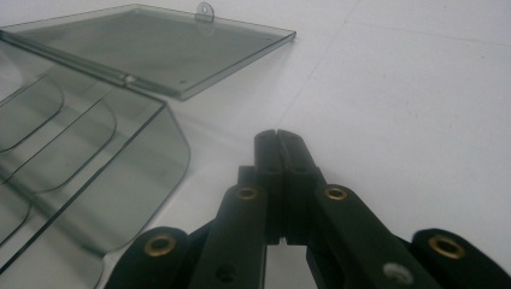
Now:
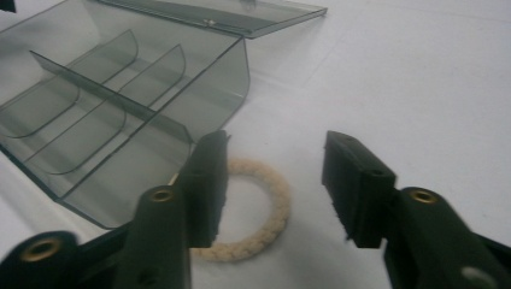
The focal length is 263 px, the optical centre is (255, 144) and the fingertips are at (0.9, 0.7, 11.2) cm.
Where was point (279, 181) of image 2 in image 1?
out of view
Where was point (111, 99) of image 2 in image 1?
[11, 180]
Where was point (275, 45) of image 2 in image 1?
[232, 84]
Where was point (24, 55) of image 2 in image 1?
out of view
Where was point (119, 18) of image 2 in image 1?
[35, 60]
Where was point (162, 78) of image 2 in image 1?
[89, 138]
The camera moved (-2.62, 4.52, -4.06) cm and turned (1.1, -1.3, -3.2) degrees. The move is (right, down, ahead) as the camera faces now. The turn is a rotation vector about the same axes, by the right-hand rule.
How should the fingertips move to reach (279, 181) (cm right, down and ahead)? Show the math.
Match in image 1: out of view, so can't triangulate
Depth ≈ 13.2 cm
Right of the camera = (x - centre x) × depth / focal length = (279 - 255) × 13.2 / 263 = 1.2 cm
Down from the camera = (y - centre y) × depth / focal length = (181 - 144) × 13.2 / 263 = 1.9 cm
From the fingertips = (right, down, depth) - fingertips = (1.2, 1.9, 13.2) - (0.9, 0.7, 11.2) = (0.3, 1.2, 2.0) cm
Between the fingers? maybe
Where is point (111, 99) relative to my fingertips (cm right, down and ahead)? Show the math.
Match in image 1: (11, 180)
Lens distortion: small
Without the rotation = (11, 180) rotated by (-1.1, 1.3, 3.2) degrees = (20, 171)
Disparity in x = 20 - 111 = -91 px
Pixels from centre = 20 - 255 = -235 px
Depth = (focal length × move right - pixels from centre × move ahead) / disparity = (263 × (-2.62) - (-235) × (-4.06)) / (-91) = (-689.06 - 954.1) / (-91) = -1643.16 / (-91) = 18.1 cm
Right of the camera = (x - centre x) × depth / focal length = (111 - 255) × 18.1 / 263 = -9.9 cm
Down from the camera = (y - centre y) × depth / focal length = (99 - 144) × 18.1 / 263 = -3.1 cm
From the fingertips = (right, down, depth) - fingertips = (-9.9, -3.1, 18.1) - (0.9, 0.7, 11.2) = (-10.8, -3.8, 6.9) cm
Between the fingers? no
